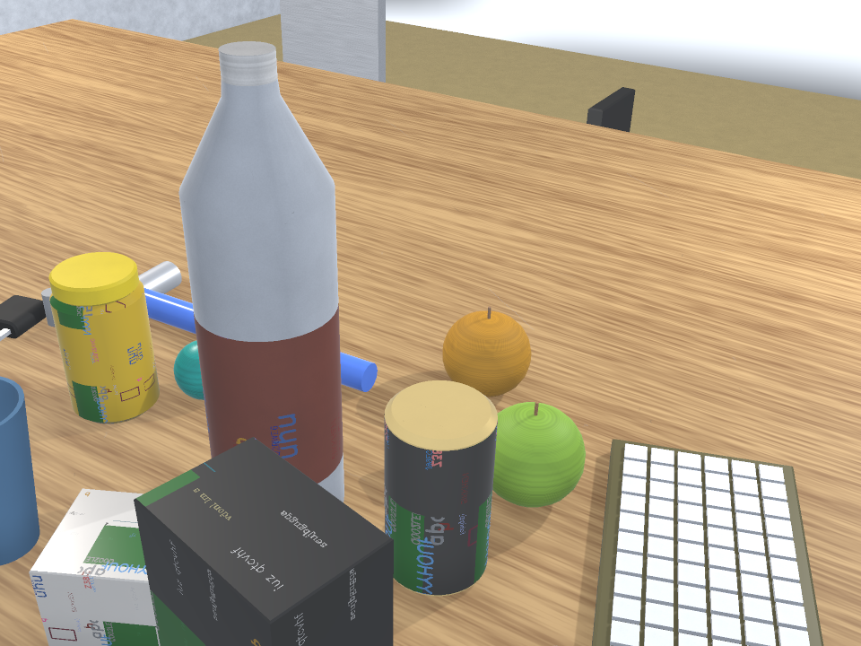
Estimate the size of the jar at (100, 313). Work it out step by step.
True span ~ 13.1 cm
Opposite edges: (88, 253), (122, 421)
Span in the image = sqrt((122 - 88)**2 + (421 - 253)**2) = 171 px
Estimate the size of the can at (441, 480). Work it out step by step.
True span ~ 13.2 cm
Opposite edges: (441, 380), (441, 595)
Span in the image = 595 - 380 = 215 px
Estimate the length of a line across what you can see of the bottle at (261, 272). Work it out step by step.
True span ~ 8.4 cm
Opposite edges: (189, 275), (336, 270)
Span in the image = sqrt((336 - 189)**2 + (275 - 270)**2) = 147 px
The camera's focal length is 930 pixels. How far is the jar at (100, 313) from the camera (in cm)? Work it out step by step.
Distance from the camera = focal length * true span / span in the image = 930 * 13.1 / 171 = 71.2 cm
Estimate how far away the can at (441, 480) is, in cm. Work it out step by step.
Distance from the camera = focal length * true span / span in the image = 930 * 13.2 / 215 = 57.1 cm
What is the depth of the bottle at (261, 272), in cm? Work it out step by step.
Distance from the camera = focal length * true span / span in the image = 930 * 8.4 / 147 = 53.1 cm
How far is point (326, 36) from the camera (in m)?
2.411
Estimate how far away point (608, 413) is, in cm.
74.6
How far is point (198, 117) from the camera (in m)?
1.353
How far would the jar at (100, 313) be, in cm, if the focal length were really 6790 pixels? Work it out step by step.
Distance from the camera = focal length * true span / span in the image = 6790 * 13.1 / 171 = 520.2 cm
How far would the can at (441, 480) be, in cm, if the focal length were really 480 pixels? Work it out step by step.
Distance from the camera = focal length * true span / span in the image = 480 * 13.2 / 215 = 29.5 cm
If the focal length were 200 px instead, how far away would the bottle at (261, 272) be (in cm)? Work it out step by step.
Distance from the camera = focal length * true span / span in the image = 200 * 8.4 / 147 = 11.4 cm
